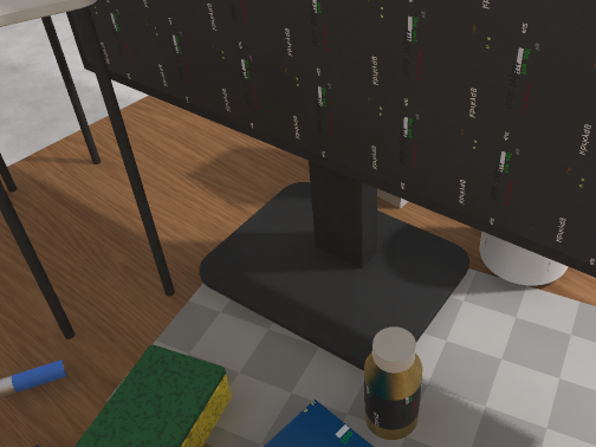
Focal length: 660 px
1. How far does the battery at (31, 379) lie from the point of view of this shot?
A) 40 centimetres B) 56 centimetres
B) 56 centimetres
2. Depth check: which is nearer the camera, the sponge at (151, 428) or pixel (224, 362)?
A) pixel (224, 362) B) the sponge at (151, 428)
B) the sponge at (151, 428)
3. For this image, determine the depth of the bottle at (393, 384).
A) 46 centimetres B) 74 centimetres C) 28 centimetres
A) 46 centimetres
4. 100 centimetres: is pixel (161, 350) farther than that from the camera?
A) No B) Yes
A) No
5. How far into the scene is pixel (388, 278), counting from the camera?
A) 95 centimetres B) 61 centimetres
B) 61 centimetres
